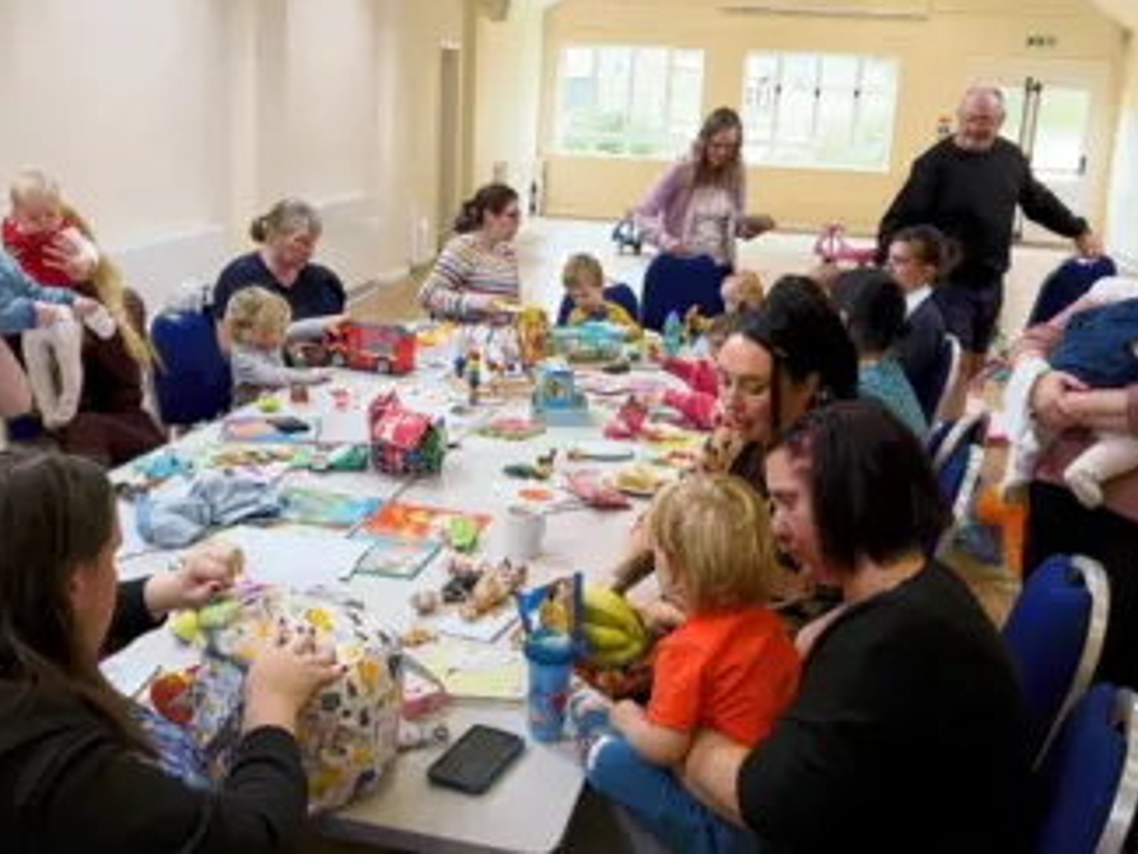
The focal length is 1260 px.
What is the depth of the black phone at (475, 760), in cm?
172.9
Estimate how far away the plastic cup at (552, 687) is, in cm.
180.0
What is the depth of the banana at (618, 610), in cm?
200.0
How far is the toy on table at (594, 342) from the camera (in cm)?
440.8
